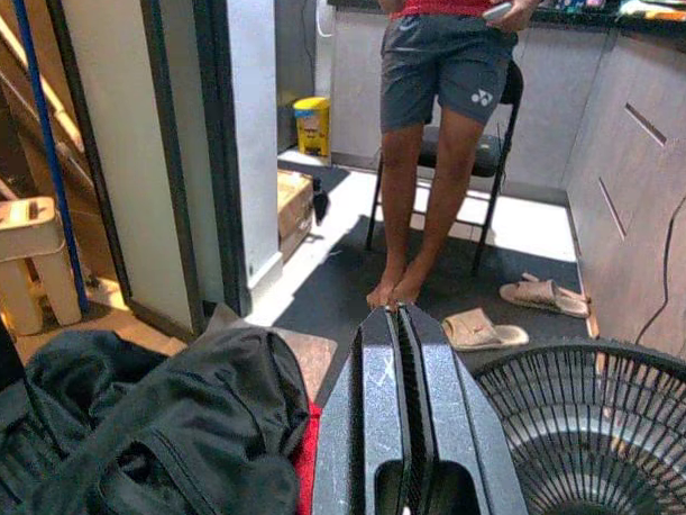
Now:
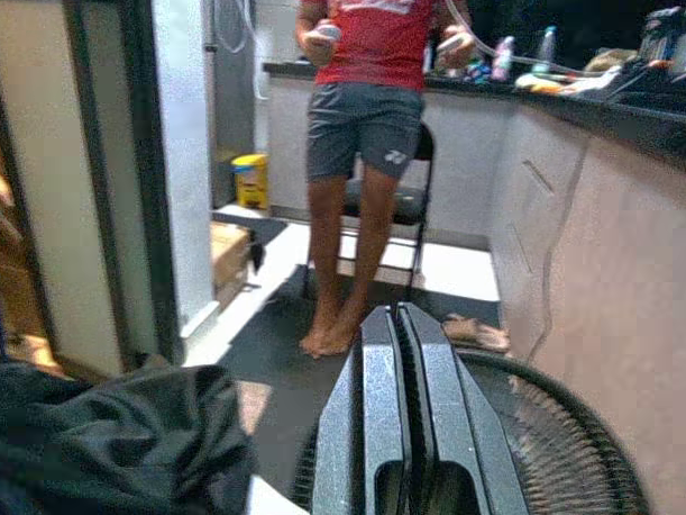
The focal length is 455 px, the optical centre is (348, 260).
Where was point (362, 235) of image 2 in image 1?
[436, 187]
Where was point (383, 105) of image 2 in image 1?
[468, 39]
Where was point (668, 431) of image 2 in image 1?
out of view
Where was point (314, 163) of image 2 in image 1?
[392, 108]
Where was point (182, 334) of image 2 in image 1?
[248, 285]
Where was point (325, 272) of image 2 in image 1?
[395, 225]
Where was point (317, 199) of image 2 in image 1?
[392, 147]
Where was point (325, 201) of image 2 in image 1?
[400, 150]
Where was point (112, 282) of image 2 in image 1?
[182, 232]
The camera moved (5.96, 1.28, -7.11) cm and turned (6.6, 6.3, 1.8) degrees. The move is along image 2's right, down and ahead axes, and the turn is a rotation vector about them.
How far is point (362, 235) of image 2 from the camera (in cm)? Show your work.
Same point in image 1: (436, 187)
Lens distortion: small
Corrected for the turn = (436, 187) rotated by (-6.6, -6.3, -1.8) degrees = (383, 239)
Parallax in x = 383 - 362 = 21 px
Pixels from centre = 383 - 348 = 35 px
Depth = (focal length * move right - pixels from centre * move ahead) / parallax = (455 * 5.96 - 35 * (-7.11)) / 21 = (2711.8 - (-248.85)) / 21 = 2960.65 / 21 = 141.0 cm
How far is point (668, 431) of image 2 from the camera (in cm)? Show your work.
Same point in image 1: out of view, so can't triangulate
Estimated depth ~ 53.9 cm
